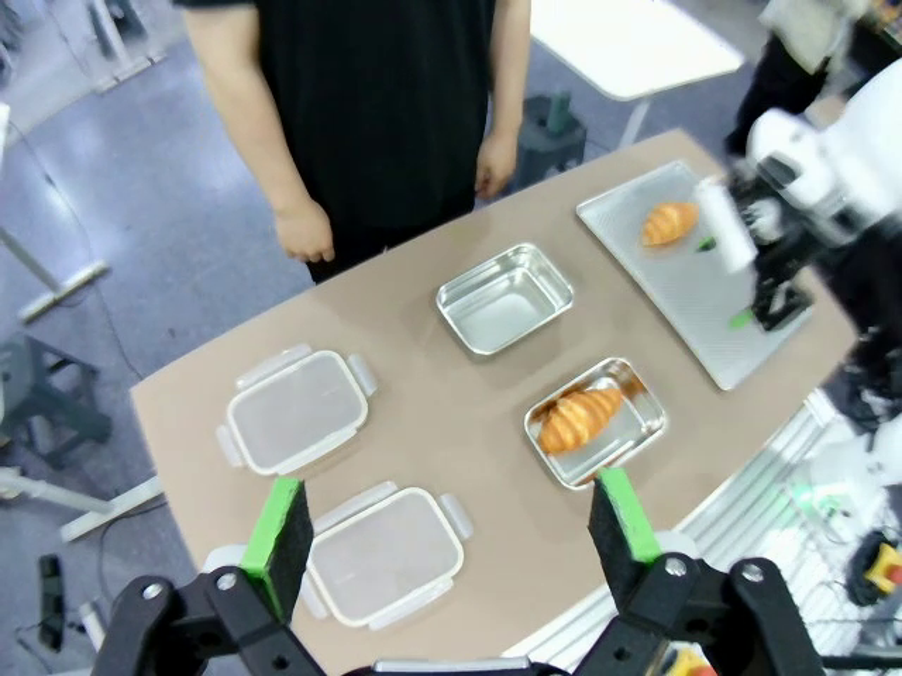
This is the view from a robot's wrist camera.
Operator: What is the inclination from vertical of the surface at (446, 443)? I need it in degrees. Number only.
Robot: 90
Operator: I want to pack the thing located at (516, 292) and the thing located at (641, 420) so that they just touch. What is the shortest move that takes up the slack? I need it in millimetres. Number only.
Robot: 99
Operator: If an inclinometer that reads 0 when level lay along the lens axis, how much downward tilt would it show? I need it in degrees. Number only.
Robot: 65
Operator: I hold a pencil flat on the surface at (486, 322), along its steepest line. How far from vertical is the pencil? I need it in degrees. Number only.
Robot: 88
